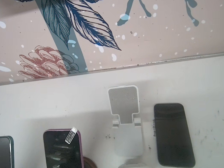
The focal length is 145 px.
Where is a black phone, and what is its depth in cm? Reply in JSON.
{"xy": [173, 135], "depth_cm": 33.7}
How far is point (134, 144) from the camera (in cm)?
34.6
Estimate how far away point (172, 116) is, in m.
0.36
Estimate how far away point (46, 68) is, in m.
0.60
